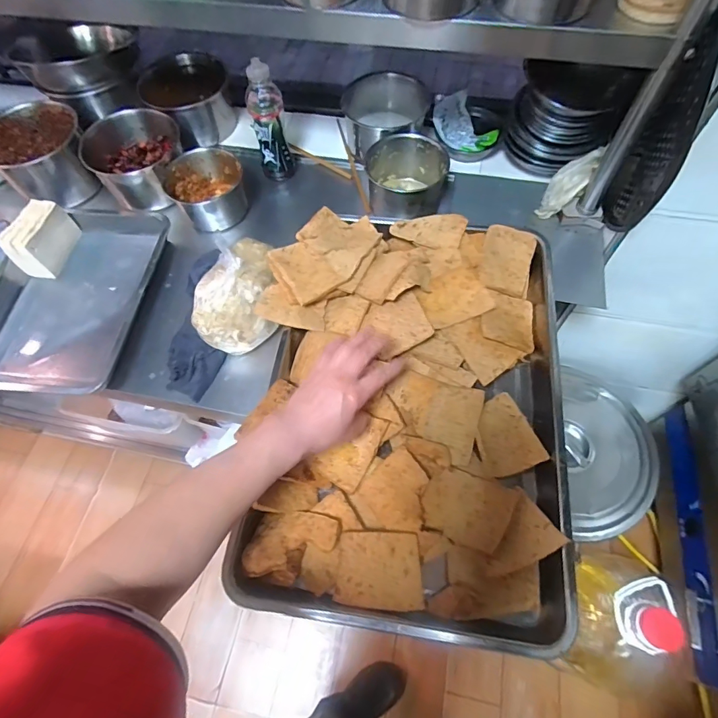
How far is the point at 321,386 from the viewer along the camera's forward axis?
49.9 cm

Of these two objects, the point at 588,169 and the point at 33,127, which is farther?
the point at 33,127

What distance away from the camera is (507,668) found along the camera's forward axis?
1.226 metres

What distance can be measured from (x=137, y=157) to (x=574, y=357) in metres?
1.268

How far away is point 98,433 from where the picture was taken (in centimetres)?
152.7

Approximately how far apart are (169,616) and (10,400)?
0.887m

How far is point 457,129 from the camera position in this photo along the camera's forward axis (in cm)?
97.7

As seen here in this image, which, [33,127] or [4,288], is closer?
[4,288]

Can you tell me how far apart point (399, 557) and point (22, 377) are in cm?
73.9

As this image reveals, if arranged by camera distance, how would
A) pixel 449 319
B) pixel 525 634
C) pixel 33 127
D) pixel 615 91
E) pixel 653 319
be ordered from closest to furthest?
1. pixel 525 634
2. pixel 449 319
3. pixel 615 91
4. pixel 33 127
5. pixel 653 319

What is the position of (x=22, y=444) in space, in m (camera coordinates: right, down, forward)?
(-1.206, 0.307, 1.573)

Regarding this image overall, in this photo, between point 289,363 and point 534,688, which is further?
point 534,688

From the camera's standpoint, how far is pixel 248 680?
1234 mm

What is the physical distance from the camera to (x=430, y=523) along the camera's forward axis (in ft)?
1.775

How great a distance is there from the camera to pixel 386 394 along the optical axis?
1.911 feet

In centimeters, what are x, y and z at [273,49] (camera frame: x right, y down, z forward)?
(-20.5, -74.5, 105.4)

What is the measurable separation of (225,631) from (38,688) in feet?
4.345

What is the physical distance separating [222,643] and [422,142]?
57.47 inches

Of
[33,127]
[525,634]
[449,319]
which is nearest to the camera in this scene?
[525,634]

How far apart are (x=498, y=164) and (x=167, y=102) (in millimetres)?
767

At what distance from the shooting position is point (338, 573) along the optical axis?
510 mm

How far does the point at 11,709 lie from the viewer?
201 mm

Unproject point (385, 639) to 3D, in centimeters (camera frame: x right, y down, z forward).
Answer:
(7.9, 82.5, 128.9)
